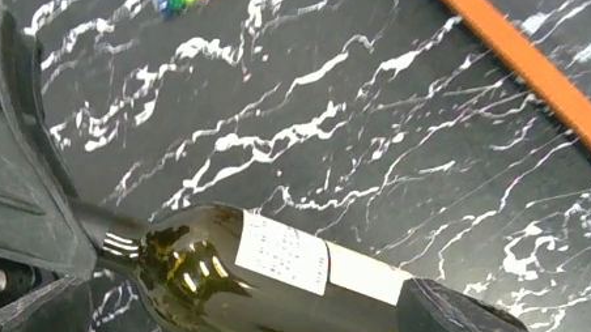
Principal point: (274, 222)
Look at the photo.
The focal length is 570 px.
Operator: Give the gold-capped dark bottle's location relative to the fingertip point as (x, y, z) in cm; axes follow the camera with x right, y down, z forward.
Robot: (0.3, 1.5, 11.1)
Operator: How is the white label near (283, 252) positioned relative to the gripper's fingertips? Answer with x, y, z in cm, where the camera axes are x right, y down, z forward.
Robot: (1.2, -0.3, 11.9)
